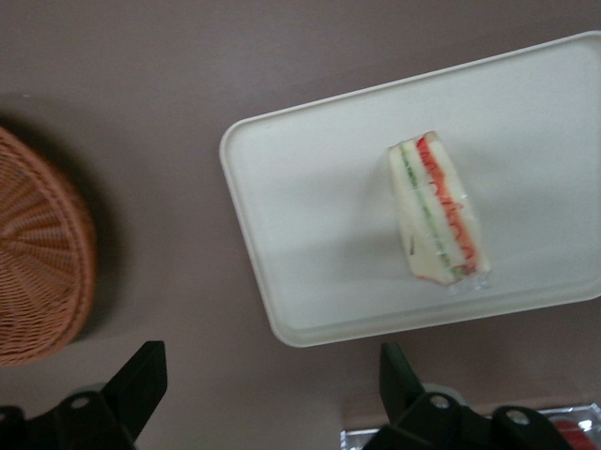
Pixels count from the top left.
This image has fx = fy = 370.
To line up with the sandwich at (x=437, y=211), the gripper must shift right.
The reddish-brown round basket at (x=38, y=263) is positioned to the gripper's left.
Horizontally, the cream tray at (x=310, y=235) is offset from the gripper to the right.
The gripper's remaining advance to be level with the sandwich at (x=437, y=211) is 16 cm.
